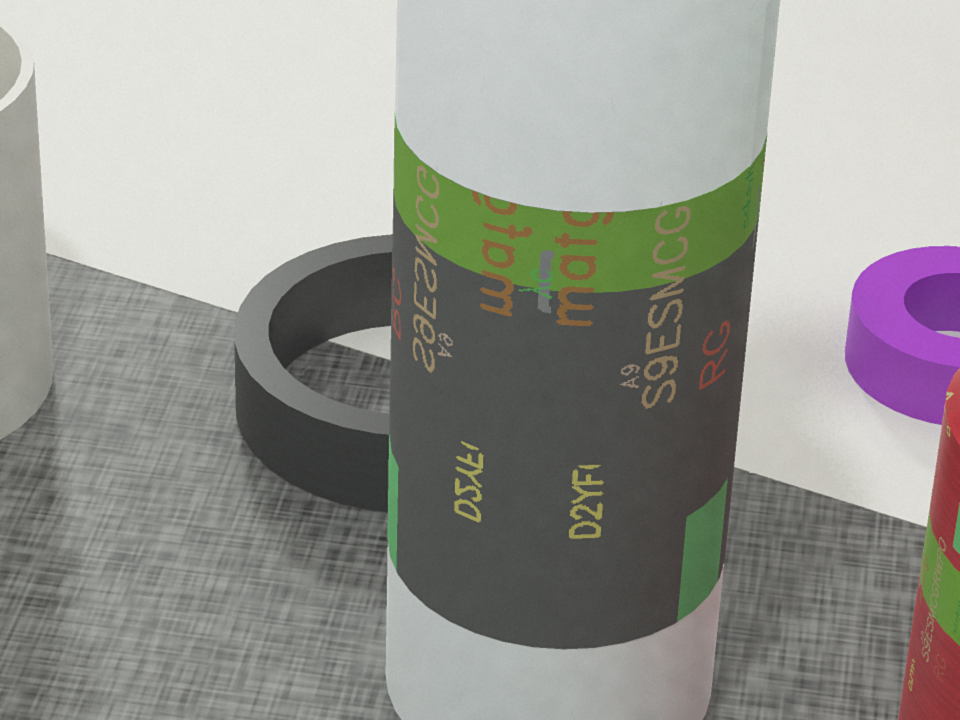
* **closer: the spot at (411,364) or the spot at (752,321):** the spot at (411,364)
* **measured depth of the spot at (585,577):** 61.5 centimetres
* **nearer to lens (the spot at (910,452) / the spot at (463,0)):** the spot at (463,0)
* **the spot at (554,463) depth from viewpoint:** 59.8 centimetres
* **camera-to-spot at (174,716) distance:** 66.4 centimetres
